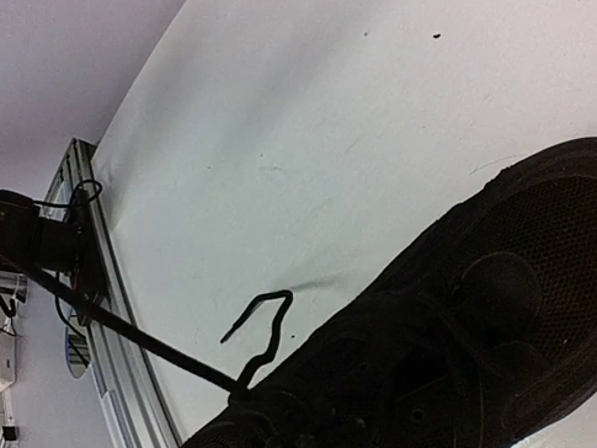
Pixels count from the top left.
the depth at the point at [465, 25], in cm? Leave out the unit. 23.0
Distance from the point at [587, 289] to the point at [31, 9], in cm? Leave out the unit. 61.6
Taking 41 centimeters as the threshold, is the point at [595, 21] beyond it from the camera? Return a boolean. false
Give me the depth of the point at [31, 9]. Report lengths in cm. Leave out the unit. 42.7
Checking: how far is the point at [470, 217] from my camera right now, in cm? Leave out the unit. 14.9
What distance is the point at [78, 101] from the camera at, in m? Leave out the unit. 0.549
